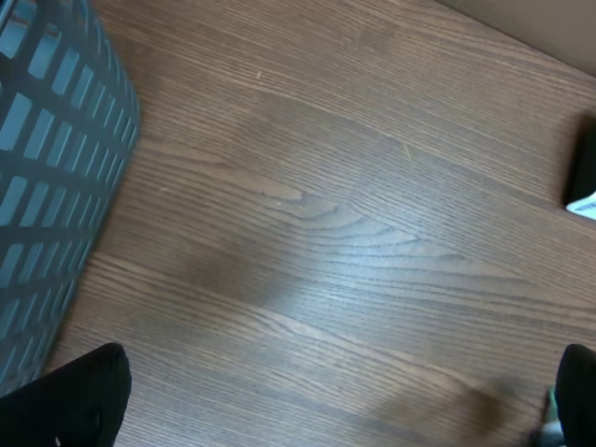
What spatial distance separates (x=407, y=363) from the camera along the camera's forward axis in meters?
0.411

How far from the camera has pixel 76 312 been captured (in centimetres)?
39.8

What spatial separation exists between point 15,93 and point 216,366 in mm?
289

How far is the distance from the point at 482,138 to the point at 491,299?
17.8 centimetres

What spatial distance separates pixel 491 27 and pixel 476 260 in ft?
0.868

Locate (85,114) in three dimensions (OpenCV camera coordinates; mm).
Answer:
(-139, -71, 278)

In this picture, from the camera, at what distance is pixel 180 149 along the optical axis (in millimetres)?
411

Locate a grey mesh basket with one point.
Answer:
(13, 212)

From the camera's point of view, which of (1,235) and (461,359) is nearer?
(1,235)

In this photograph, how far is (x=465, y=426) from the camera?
411 millimetres

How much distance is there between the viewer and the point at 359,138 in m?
0.422

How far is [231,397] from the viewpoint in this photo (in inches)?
15.78

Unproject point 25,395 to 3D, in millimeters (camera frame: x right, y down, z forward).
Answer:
(-46, 29, 72)

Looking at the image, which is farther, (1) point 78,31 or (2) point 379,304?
(2) point 379,304

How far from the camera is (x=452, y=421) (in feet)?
1.347

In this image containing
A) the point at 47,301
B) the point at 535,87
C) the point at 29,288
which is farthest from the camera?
the point at 535,87

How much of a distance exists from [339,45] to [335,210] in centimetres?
17.6

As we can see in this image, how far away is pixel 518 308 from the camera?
1.381ft
